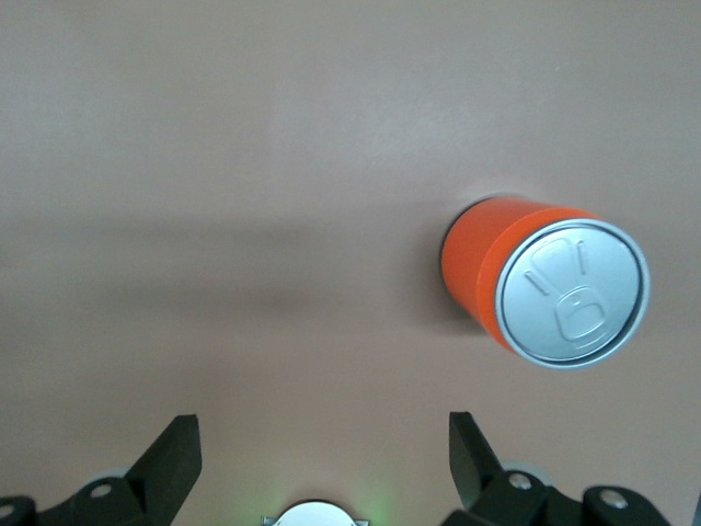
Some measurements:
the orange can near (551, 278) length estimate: 25.2 centimetres.
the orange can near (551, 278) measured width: 16.2 centimetres.
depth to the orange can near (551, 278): 43.2 centimetres.
